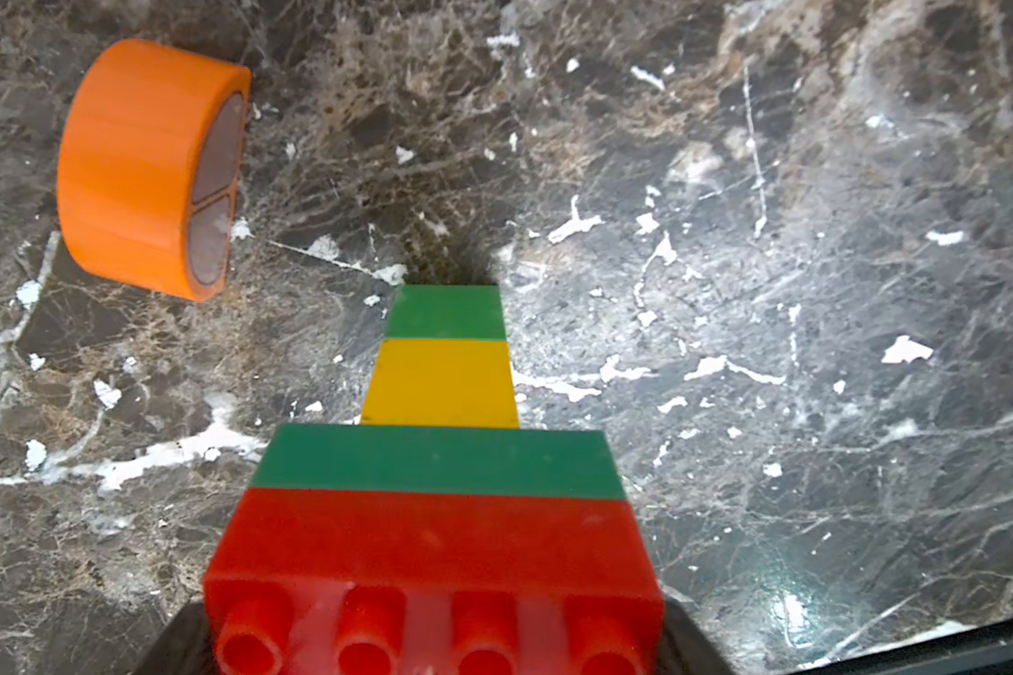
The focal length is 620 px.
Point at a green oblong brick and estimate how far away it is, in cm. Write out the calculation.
Location: (319, 456)
Edges: (264, 455), (613, 466)
Apparent span = sqrt((613 - 264)^2 + (466 - 455)^2) = 349 px
Real span ≈ 6.1 cm
Depth = focal length * real span / apparent span = 620 * 6.1 / 349 = 10.8 cm
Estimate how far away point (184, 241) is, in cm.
15.3
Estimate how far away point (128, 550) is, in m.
0.231
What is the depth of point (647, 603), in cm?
8.2
